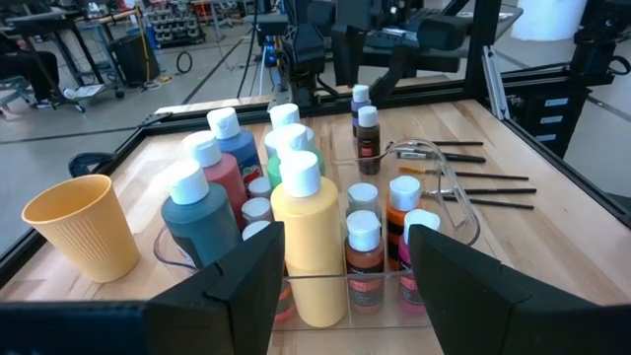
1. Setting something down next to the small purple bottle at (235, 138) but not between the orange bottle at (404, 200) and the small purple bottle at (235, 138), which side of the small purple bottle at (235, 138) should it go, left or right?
left
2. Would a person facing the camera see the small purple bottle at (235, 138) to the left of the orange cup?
yes
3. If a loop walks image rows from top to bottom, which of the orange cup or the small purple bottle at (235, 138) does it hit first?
the small purple bottle
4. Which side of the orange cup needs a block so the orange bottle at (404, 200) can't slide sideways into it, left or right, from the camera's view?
right
